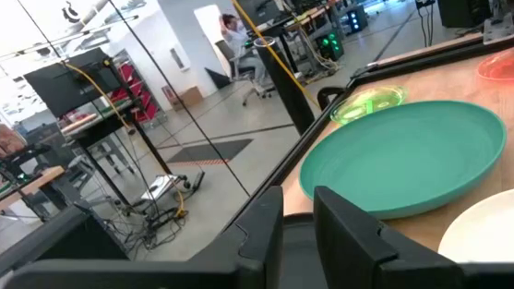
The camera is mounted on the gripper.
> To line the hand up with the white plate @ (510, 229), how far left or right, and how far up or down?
19.5 centimeters to the right; 9.8 centimeters down.
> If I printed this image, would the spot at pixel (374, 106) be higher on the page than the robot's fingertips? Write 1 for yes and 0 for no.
1.
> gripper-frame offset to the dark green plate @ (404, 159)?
16.3 centimeters to the right; 9.3 centimeters down; 27.5 centimeters forward.
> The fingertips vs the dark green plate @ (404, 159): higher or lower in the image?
Lower.
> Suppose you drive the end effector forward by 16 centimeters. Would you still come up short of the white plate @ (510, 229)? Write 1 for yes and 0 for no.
0
